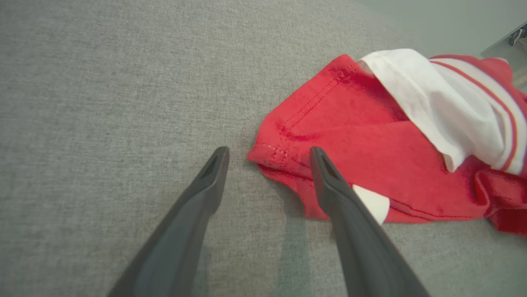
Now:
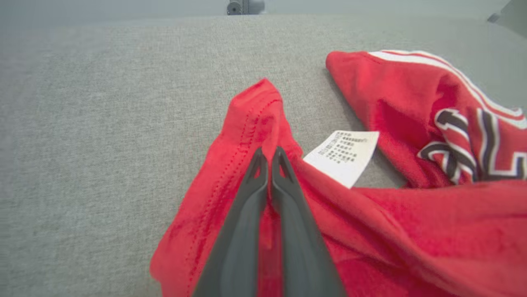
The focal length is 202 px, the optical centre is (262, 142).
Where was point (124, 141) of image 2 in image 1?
[199, 29]
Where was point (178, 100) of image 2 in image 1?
[245, 14]
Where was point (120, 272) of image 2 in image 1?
[200, 122]
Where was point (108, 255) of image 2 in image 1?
[189, 108]
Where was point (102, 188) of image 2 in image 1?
[181, 57]
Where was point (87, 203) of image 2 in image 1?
[167, 64]
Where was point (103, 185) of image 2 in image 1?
[182, 55]
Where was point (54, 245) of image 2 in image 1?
[134, 88]
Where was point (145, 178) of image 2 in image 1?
[220, 61]
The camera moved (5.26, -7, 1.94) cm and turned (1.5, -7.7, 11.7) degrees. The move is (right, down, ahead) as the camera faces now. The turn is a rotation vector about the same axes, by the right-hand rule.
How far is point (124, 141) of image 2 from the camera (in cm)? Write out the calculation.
Same point in image 1: (199, 29)
Lens distortion: small
Corrected for the turn = (199, 29) rotated by (-1.5, 7.7, -11.7) degrees = (208, 52)
Parallax in y = 52 - 141 = -89 px
Pixels from centre = 52 - 142 = -90 px
Depth = (focal length * move down - pixels from centre * move ahead) / parallax = (202 * (-7) - (-90) * 1.94) / (-89) = (-1414 - (-174.6)) / (-89) = -1239.4 / (-89) = 13.9 cm
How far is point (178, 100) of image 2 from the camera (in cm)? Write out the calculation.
Same point in image 1: (245, 14)
Lens distortion: small
Corrected for the turn = (245, 14) rotated by (-1.5, 7.7, -11.7) degrees = (248, 26)
Parallax in y = 26 - 100 = -74 px
Pixels from centre = 26 - 142 = -116 px
Depth = (focal length * move down - pixels from centre * move ahead) / parallax = (202 * (-7) - (-116) * 1.94) / (-74) = (-1414 - (-225.04)) / (-74) = -1188.96 / (-74) = 16.1 cm
